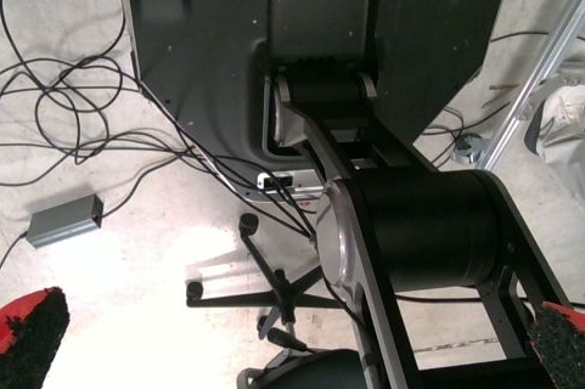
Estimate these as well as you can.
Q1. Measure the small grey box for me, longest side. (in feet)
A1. About 0.7 ft.

